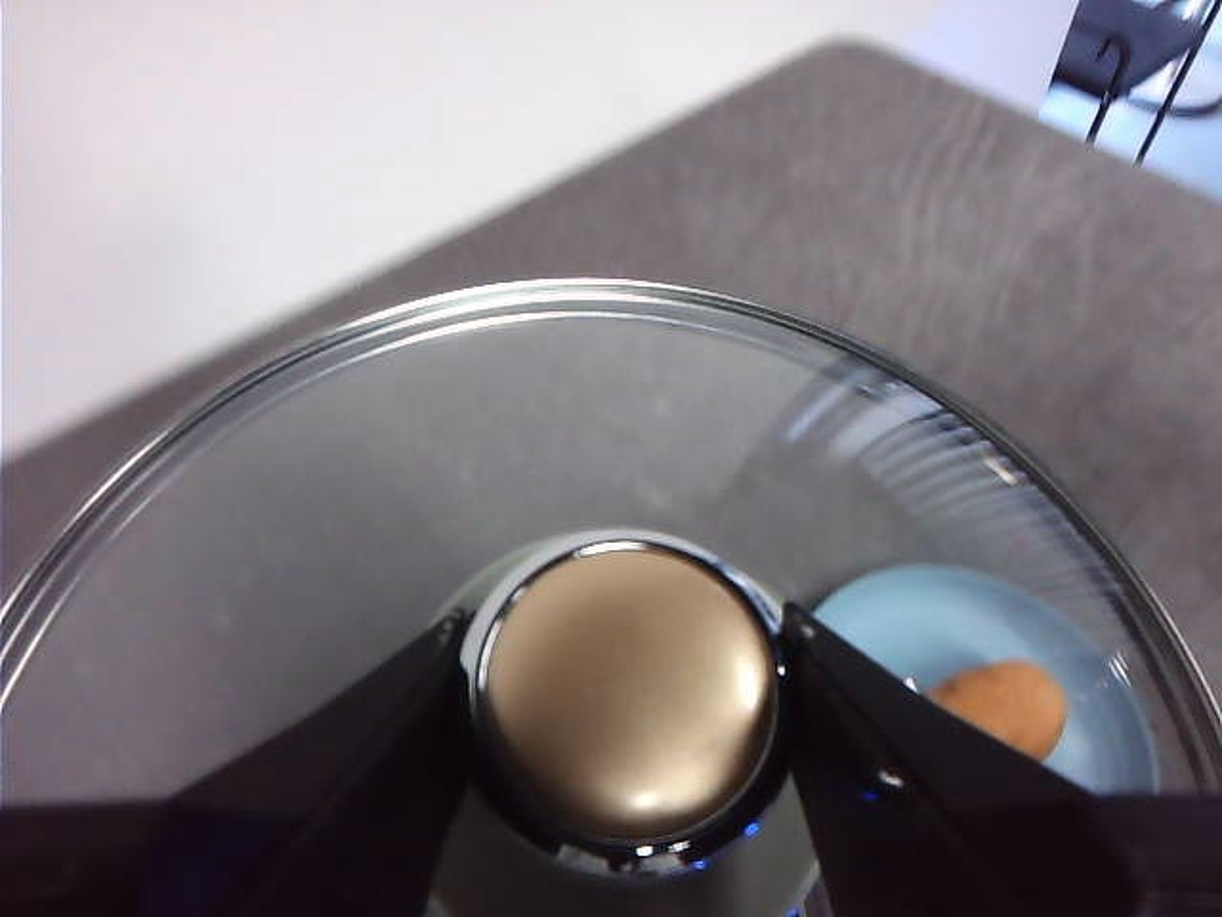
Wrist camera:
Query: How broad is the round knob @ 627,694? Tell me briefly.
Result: Around 3.9cm across.
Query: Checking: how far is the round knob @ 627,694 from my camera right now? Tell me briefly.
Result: 10.1cm from the camera.
